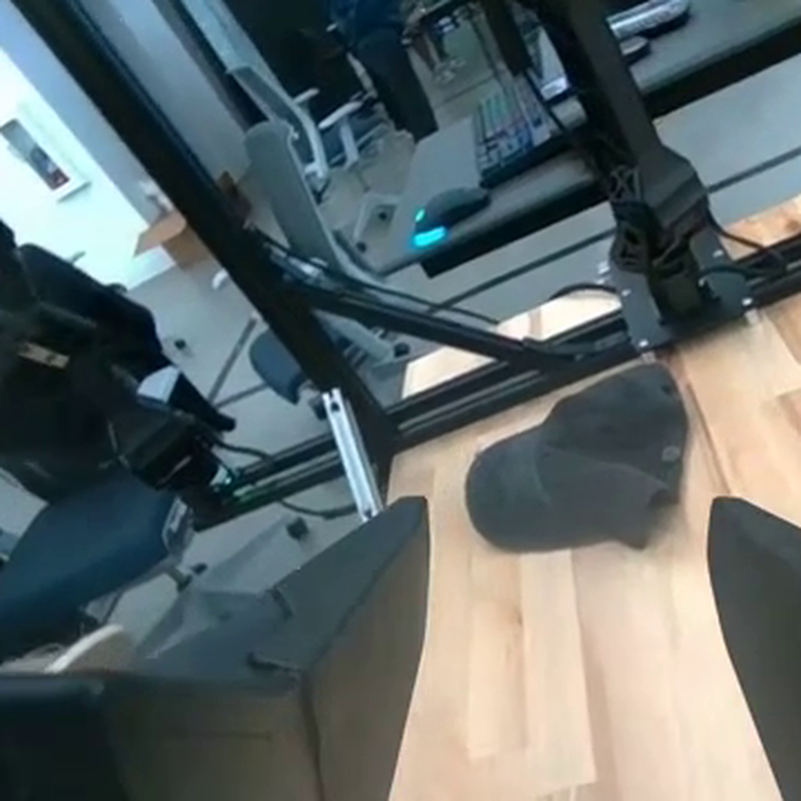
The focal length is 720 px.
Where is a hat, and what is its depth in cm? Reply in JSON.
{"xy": [570, 486], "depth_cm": 60.0}
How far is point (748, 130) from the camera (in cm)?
297.9
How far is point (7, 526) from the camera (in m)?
1.912
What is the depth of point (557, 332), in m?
0.852
